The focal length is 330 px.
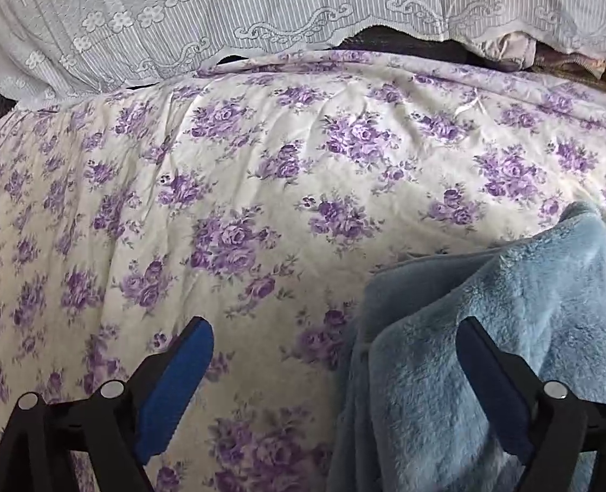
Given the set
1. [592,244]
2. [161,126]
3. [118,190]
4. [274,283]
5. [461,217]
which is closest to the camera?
[592,244]

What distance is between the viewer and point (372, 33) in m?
0.41

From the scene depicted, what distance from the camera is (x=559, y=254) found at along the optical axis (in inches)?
4.81

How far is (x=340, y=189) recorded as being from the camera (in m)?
0.28

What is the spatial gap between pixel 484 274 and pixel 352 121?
0.24 m

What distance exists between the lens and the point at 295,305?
22.6cm

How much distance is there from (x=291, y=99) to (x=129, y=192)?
0.661 ft

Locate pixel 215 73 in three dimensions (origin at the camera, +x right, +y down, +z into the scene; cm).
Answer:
(-14.3, -26.7, 46.3)

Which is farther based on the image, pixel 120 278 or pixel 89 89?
pixel 89 89

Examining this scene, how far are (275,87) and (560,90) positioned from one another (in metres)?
0.37

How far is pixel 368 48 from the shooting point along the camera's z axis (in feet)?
1.38

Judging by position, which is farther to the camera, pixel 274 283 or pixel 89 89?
pixel 89 89

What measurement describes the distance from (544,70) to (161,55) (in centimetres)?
63.4

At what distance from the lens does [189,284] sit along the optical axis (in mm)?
247

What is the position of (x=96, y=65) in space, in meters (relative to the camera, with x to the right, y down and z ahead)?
(-0.398, -0.328, 0.468)

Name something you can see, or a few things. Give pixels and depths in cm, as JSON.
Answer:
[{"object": "flowery bedspread", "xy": [316, 179], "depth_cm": 29.1}]

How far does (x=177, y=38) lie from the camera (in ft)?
1.44

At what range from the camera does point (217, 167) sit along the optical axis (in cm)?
31.6
